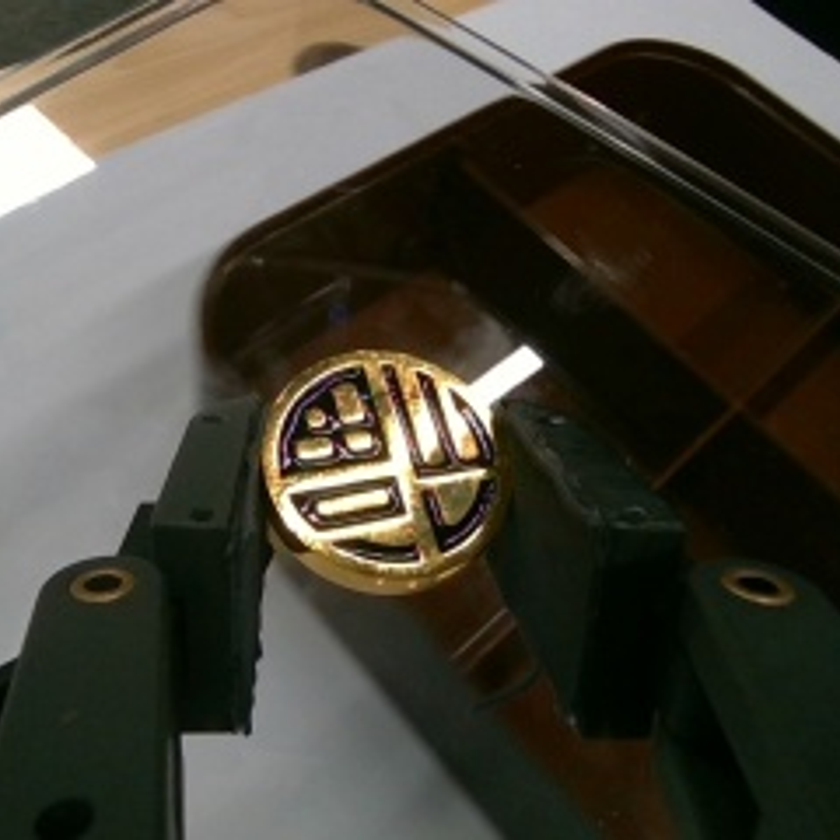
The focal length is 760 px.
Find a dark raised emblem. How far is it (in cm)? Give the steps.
Position in the image: (379, 460)
Endpoints: (265, 449), (495, 495)
Size in pixels = sqrt((495 - 265)^2 + (495 - 449)^2) = 235 px
Real size: about 2.9 cm
Distance = focal length * real size / size in pixels = 760 * 2.9 / 235 = 9.4 cm
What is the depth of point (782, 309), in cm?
31.0
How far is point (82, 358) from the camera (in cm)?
26.8
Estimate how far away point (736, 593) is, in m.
0.07
